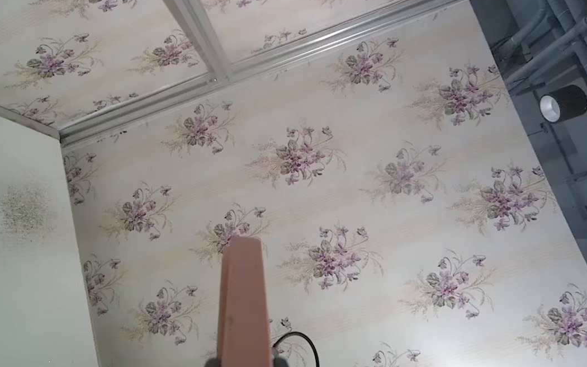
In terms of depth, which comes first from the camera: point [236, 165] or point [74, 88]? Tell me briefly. The nearer one is point [74, 88].
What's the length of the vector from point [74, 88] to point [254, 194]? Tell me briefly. ~16.5 inches
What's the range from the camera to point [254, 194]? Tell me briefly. Roughly 32.4 inches.
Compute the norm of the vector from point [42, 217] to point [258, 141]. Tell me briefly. They're about 17.7 inches apart.
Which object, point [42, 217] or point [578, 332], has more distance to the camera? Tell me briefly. Point [578, 332], by depth.
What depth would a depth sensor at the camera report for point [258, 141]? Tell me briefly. It's 32.9 inches away.
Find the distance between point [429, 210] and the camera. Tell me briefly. 32.3 inches.
